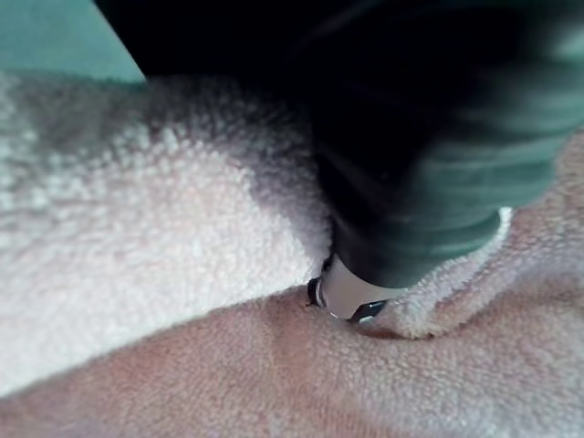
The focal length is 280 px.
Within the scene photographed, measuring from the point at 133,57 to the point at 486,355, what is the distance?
131 mm

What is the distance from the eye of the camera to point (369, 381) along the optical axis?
0.09 metres

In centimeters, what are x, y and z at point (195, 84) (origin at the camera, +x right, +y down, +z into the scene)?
(-2.5, -3.4, 6.5)

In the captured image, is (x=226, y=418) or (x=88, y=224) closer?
(x=88, y=224)

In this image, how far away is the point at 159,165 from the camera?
6.2cm

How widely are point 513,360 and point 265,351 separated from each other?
7.7 centimetres

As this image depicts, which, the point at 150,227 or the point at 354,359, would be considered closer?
the point at 150,227

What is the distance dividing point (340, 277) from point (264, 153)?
0.132ft

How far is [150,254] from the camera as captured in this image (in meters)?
0.07

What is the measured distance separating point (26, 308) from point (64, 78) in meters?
0.05

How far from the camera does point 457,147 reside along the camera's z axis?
4.7 cm

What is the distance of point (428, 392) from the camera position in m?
0.08

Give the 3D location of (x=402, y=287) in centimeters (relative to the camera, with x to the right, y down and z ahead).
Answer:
(2.8, 1.6, 7.4)

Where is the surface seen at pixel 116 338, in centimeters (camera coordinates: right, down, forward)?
(-5.2, 3.1, 7.7)

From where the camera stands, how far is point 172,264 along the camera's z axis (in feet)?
0.23

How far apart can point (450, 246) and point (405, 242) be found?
12mm

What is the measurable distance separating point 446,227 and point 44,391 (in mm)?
124

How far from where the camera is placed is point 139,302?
0.07m

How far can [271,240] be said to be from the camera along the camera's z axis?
78mm

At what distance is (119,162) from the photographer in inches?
2.37

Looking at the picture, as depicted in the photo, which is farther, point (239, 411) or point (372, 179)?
point (239, 411)
